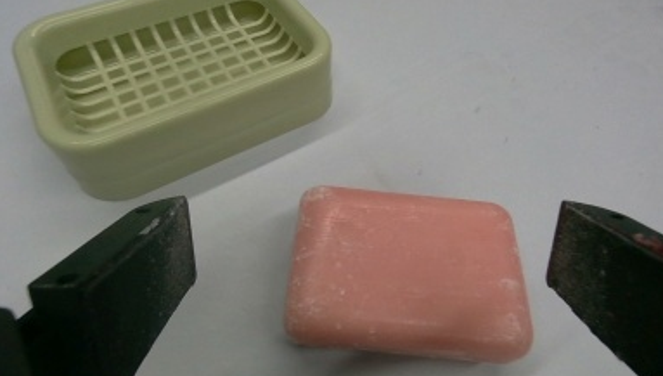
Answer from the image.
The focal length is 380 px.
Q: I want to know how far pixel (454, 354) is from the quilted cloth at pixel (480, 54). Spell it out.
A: not found
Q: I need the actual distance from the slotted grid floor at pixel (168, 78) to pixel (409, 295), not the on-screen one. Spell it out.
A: six inches
